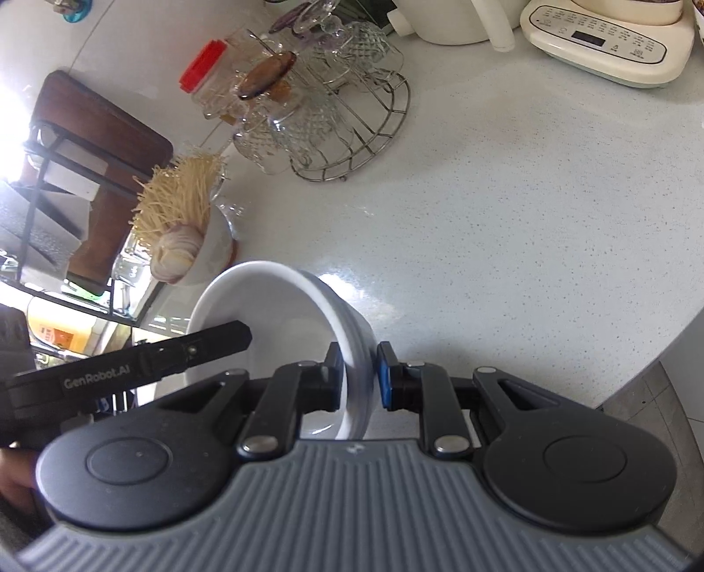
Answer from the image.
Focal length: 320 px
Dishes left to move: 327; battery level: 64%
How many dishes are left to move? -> There are 327 dishes left to move.
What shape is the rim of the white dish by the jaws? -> Round
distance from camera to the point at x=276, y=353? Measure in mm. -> 187 millimetres
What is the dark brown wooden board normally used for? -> Cutting food on
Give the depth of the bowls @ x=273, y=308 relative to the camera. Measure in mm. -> 179 millimetres
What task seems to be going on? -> A gripper is grasping the rim of a white bowl on a kitchen counter.
